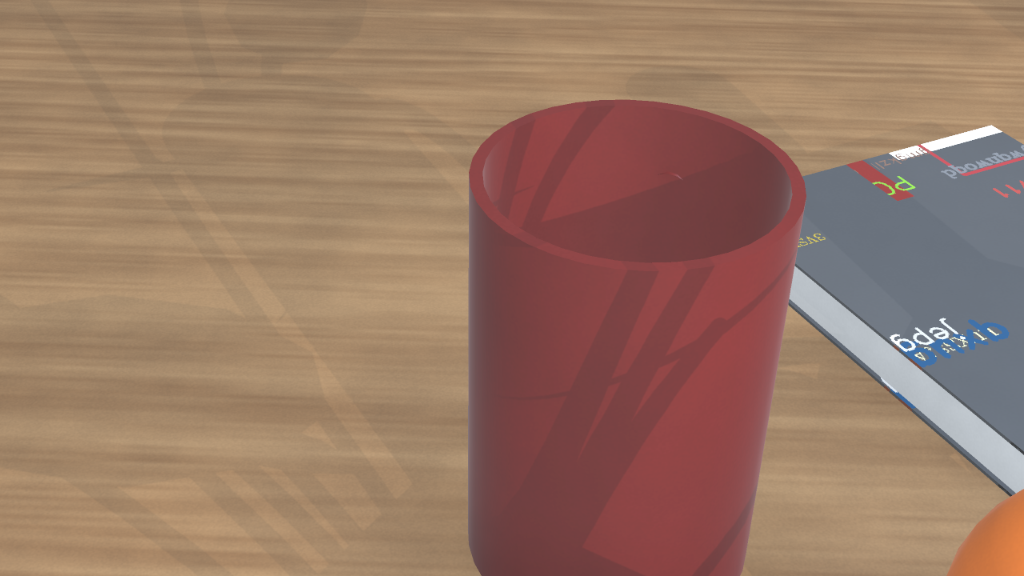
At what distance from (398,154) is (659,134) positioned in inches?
8.28

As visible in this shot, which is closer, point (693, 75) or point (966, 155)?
point (966, 155)

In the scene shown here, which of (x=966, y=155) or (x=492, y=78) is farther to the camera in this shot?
(x=492, y=78)

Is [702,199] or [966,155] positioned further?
[966,155]

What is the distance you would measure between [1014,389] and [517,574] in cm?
15.8

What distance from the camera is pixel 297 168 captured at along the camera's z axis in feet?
1.675

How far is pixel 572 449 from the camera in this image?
11.66 inches

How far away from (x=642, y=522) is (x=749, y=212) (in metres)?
0.077

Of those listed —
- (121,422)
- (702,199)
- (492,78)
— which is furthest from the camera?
(492,78)

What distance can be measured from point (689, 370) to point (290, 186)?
0.254 m

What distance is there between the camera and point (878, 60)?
598 mm

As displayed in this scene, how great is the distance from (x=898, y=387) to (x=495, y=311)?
0.548 feet

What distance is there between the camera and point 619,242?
0.346 m

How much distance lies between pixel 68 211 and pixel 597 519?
0.262 metres

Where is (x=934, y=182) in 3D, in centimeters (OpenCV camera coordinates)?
(14.9, -3.7, 47.9)

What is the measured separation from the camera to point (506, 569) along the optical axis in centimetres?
33.1

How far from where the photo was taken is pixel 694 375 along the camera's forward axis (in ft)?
0.931

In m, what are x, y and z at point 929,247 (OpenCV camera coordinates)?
(0.137, -0.013, 0.444)

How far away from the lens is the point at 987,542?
0.284 metres

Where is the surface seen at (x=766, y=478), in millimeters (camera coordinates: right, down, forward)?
(70, 53, 376)

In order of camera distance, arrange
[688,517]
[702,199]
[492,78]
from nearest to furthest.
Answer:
1. [688,517]
2. [702,199]
3. [492,78]

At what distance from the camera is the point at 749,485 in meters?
0.321

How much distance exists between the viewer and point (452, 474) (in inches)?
14.77
